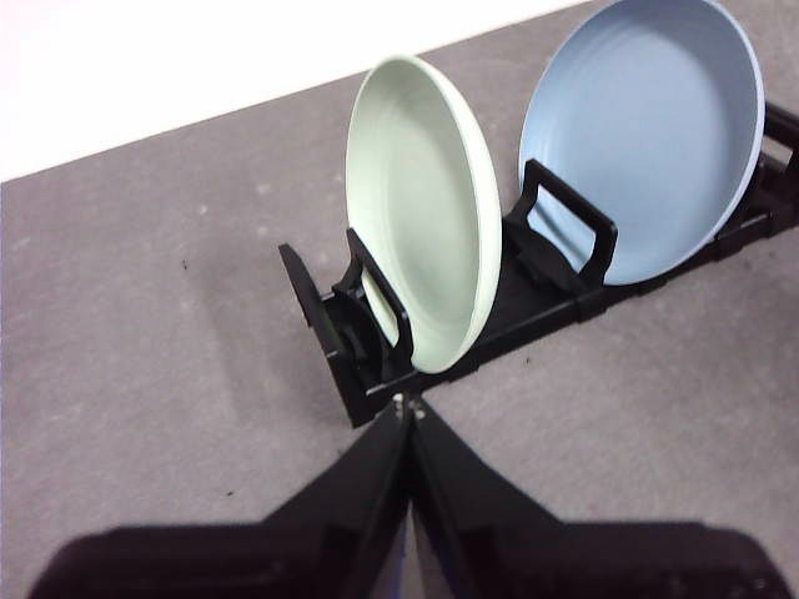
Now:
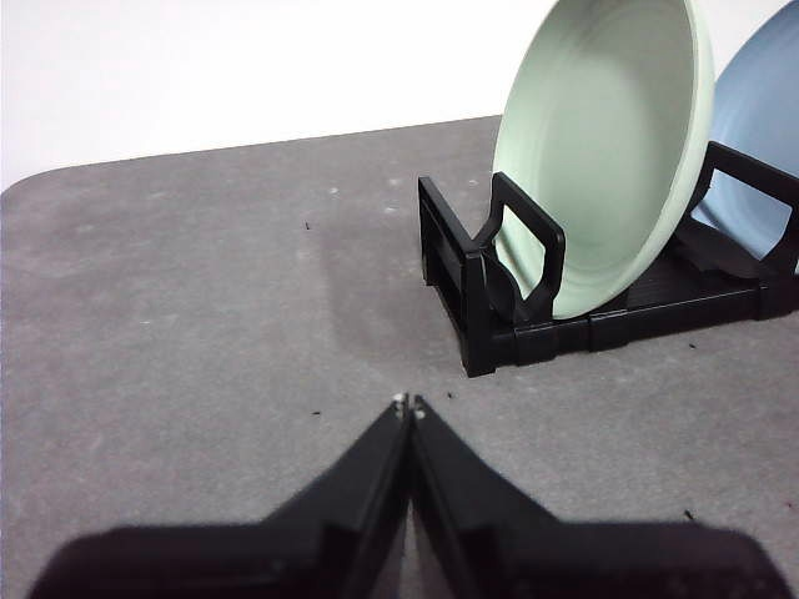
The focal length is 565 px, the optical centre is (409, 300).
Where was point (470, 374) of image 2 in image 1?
[354, 425]
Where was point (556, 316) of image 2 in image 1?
[416, 367]
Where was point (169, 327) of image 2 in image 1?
[77, 420]
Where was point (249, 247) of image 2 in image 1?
[132, 303]
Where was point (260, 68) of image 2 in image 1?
[92, 71]
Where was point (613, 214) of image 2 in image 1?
[448, 275]
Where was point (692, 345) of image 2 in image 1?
[528, 359]
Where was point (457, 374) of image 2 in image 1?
[344, 427]
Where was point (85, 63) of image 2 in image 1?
out of view
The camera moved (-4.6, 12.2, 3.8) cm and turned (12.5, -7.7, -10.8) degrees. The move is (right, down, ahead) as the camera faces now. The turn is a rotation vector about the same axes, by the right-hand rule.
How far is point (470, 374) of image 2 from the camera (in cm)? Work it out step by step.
In image 1: (354, 425)
Lens distortion: small
With the camera's turn undone = (354, 425) rotated by (-12.5, 7.7, 10.8) degrees = (393, 555)
Disparity in y = 555 − 374 = 181 px
Pixels from centre = 555 − 300 = 255 px
Depth = (focal length × move down − pixels from centre × move ahead) ÷ disparity = (565 × 12.2 − 255 × 3.8) ÷ 181 = (6893 − 969) ÷ 181 = 5924 ÷ 181 = 32.7 cm
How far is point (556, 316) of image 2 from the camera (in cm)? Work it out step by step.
In image 1: (416, 367)
Lens distortion: small
With the camera's turn undone = (416, 367) rotated by (-12.5, 7.7, 10.8) degrees = (469, 506)
Disparity in y = 506 − 316 = 190 px
Pixels from centre = 506 − 300 = 206 px
Depth = (focal length × move down − pixels from centre × move ahead) ÷ disparity = (565 × 12.2 − 206 × 3.8) ÷ 190 = (6893 − 782.8) ÷ 190 = 6110.2 ÷ 190 = 32.2 cm
